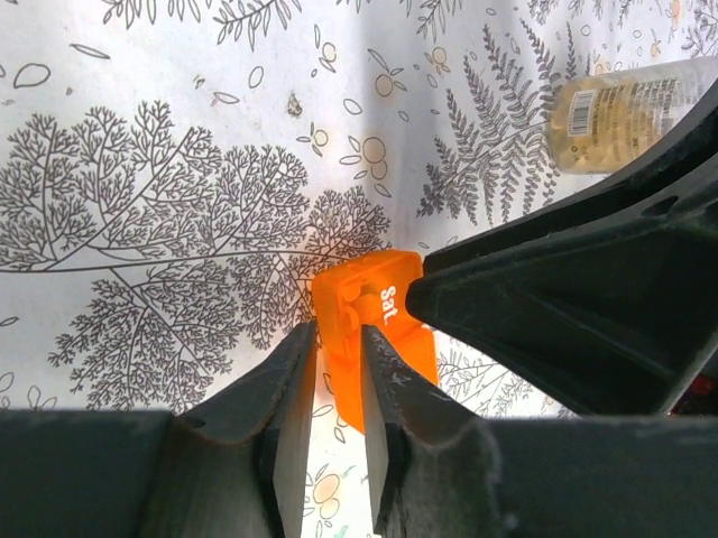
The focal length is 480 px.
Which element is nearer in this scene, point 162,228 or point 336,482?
point 162,228

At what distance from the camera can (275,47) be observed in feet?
0.491

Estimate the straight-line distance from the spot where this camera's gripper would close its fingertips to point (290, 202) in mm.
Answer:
47

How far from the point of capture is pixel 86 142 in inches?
4.71

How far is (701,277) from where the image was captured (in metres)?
0.125

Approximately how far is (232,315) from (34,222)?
0.061 m

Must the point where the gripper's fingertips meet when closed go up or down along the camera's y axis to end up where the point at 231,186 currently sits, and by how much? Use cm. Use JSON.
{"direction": "up", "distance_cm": 4.6}

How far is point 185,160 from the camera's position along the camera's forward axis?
13.7 cm

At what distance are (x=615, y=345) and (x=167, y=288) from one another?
128 millimetres

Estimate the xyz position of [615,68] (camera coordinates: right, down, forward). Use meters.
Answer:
(0.155, -0.121, 0.296)

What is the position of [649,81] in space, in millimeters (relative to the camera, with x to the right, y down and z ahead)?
(131, -85, 221)

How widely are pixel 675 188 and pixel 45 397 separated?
0.172m

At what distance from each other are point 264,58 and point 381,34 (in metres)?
0.052

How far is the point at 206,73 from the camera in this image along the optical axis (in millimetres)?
137

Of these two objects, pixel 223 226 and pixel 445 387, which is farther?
pixel 445 387

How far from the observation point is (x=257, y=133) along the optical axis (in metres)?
0.150

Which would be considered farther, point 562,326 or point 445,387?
point 445,387

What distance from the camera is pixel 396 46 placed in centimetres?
18.2

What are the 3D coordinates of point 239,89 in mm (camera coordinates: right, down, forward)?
(-36, -54, 144)

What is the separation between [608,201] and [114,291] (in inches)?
6.03

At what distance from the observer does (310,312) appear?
0.172m

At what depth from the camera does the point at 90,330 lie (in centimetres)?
12.6

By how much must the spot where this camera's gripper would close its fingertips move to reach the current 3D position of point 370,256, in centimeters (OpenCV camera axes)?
(1.1, -2.5, 3.2)

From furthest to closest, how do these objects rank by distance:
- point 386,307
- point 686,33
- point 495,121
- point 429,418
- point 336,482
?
point 686,33 → point 495,121 → point 336,482 → point 386,307 → point 429,418

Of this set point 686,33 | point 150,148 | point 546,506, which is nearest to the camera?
point 546,506

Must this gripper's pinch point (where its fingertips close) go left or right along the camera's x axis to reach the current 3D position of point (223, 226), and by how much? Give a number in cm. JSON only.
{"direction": "left", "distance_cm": 3.4}
